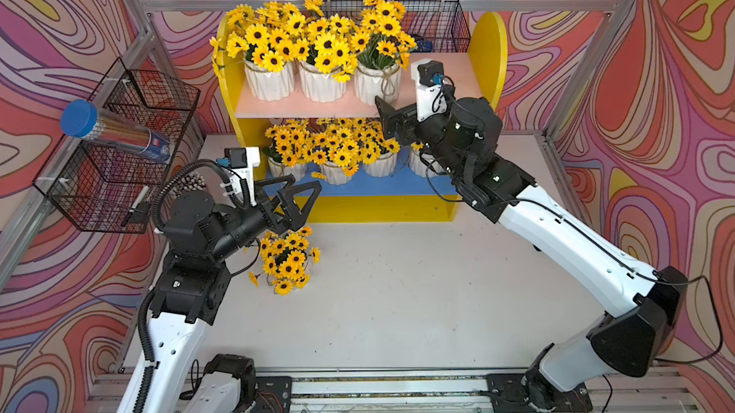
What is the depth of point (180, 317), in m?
0.460
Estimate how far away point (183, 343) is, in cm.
44.6
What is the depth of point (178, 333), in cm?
45.0
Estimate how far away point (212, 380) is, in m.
0.621
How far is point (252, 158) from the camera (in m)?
0.568
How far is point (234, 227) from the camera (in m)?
0.543
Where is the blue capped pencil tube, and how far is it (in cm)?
(114, 131), 67.4 cm
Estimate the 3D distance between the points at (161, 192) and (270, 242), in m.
0.397
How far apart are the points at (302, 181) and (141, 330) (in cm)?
52.1
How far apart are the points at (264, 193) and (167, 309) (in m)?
0.213
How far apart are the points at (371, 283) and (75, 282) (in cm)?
62.1
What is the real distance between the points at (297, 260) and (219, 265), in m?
0.286
